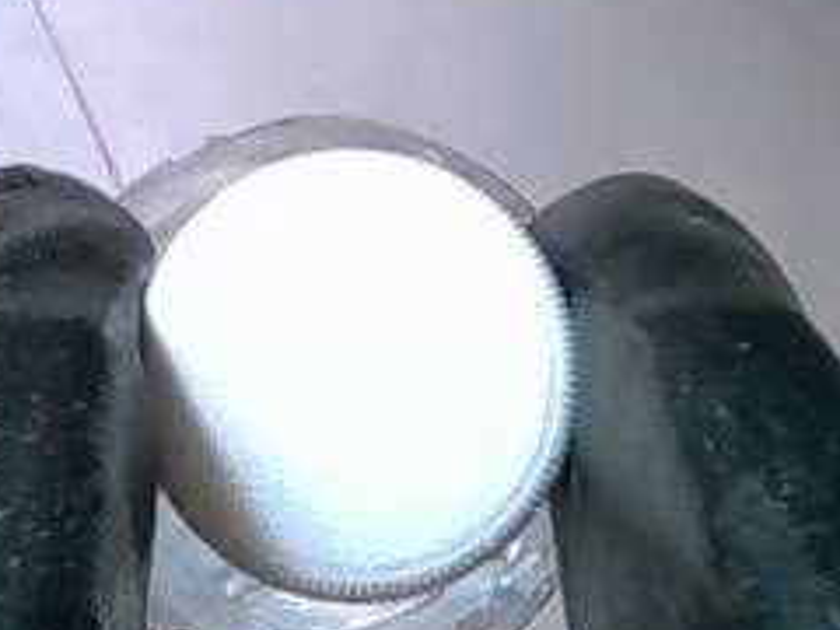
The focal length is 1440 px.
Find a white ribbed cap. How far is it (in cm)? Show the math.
Pixel: (355, 316)
Edge pixels: (358, 152), (358, 596)
Span in the image = 596 - 152 = 444 px
True span ≈ 2.7 cm
Distance from the camera = focal length · true span / span in the image = 1440 · 2.7 / 444 = 8.8 cm
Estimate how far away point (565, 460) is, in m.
0.09
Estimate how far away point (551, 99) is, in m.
0.68
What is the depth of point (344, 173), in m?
0.09
